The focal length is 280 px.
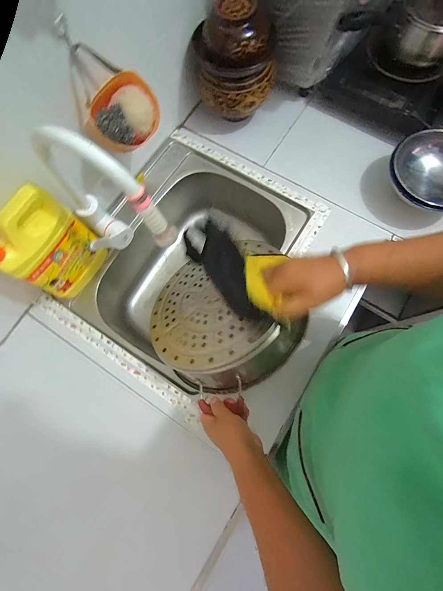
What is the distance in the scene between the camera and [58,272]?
527mm

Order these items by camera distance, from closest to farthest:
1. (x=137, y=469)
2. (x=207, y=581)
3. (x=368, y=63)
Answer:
(x=207, y=581) < (x=137, y=469) < (x=368, y=63)

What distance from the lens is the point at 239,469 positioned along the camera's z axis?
1.183 feet

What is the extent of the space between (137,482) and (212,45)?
2.974 ft

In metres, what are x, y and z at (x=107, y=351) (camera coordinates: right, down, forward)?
(-0.244, 0.119, 0.594)

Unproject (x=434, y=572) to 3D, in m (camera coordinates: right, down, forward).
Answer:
(0.108, 0.140, 0.140)

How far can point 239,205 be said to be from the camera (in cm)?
74.4

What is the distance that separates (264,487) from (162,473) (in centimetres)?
30.5

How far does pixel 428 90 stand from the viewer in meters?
0.668

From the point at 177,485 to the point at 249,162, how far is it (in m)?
0.756

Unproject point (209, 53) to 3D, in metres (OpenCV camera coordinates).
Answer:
(-0.026, -0.519, 0.597)

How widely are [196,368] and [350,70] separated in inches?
31.56

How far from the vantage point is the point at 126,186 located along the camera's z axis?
14.48 inches

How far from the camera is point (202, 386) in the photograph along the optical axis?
493 millimetres

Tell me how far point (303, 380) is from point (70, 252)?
0.616 meters

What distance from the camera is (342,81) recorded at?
2.292ft

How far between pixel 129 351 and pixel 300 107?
2.546ft

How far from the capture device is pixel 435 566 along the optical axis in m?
0.141

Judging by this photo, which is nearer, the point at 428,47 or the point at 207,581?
the point at 207,581

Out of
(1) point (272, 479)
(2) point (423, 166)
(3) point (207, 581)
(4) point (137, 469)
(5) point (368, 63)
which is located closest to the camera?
(1) point (272, 479)

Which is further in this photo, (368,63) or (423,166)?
(368,63)

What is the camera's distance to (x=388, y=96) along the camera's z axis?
0.692 m

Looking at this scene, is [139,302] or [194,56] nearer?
[194,56]
